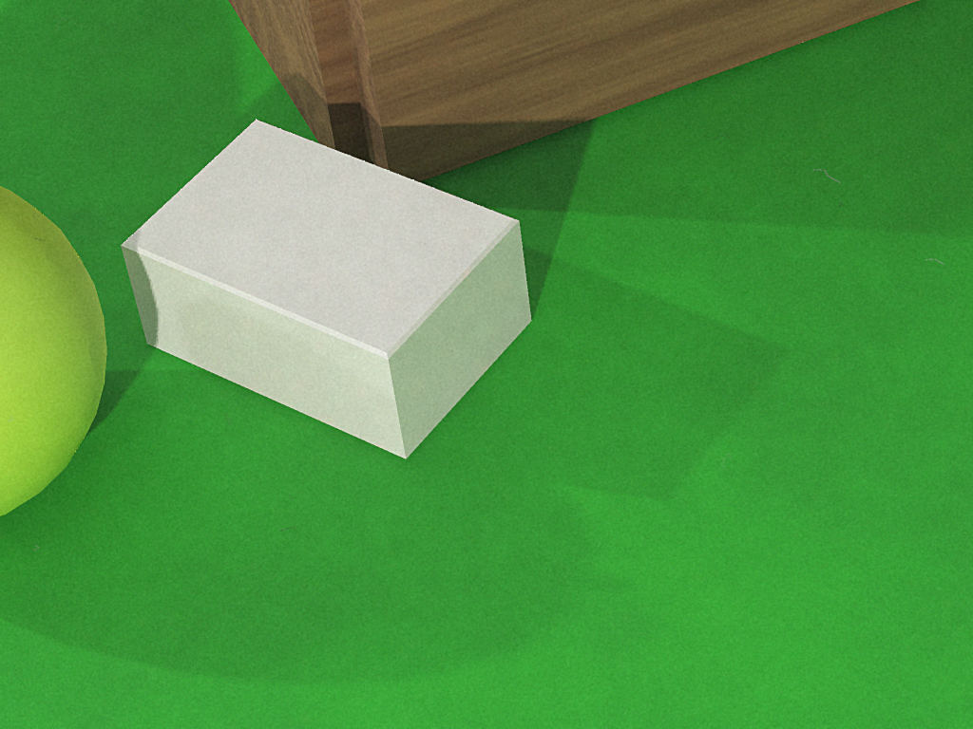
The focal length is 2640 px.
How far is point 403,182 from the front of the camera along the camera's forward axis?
22.23 inches

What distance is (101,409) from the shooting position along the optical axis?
569 millimetres

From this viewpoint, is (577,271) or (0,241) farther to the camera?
(577,271)

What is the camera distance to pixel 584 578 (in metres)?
0.52

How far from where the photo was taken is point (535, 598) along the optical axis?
1.705 ft

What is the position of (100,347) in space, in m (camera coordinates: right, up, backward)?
(-0.078, 0.003, -0.533)

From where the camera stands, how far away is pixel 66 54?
25.98 inches

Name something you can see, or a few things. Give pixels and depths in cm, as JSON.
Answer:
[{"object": "box", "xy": [331, 285], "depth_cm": 54.4}]

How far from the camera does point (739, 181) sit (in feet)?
1.97

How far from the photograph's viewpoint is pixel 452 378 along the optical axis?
1.816 ft

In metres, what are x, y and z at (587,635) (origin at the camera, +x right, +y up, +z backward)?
(0.020, -0.053, -0.512)

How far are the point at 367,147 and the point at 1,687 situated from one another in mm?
164

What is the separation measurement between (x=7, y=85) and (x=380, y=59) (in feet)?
0.40

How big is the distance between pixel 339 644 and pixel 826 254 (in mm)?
145

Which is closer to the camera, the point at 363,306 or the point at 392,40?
the point at 363,306

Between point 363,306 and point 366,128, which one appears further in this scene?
point 366,128

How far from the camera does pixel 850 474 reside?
0.54 m

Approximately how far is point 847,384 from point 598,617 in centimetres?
8.0
